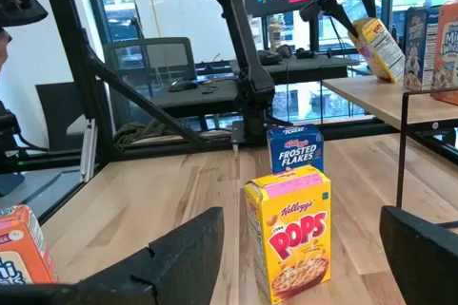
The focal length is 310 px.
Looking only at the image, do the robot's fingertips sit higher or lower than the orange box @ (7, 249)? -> higher
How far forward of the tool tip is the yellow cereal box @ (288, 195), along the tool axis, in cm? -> 14.9
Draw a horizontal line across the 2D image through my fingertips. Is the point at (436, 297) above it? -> no
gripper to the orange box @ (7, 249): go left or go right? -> left
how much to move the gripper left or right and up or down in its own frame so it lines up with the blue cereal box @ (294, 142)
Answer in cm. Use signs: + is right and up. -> (1.4, -6.2)
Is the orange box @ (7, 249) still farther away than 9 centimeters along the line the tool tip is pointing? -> yes
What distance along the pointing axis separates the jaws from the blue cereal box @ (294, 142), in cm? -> 31.3
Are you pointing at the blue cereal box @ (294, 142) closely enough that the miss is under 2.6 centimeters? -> no
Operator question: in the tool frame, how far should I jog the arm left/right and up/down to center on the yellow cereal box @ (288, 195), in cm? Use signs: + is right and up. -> (-0.1, -6.3)
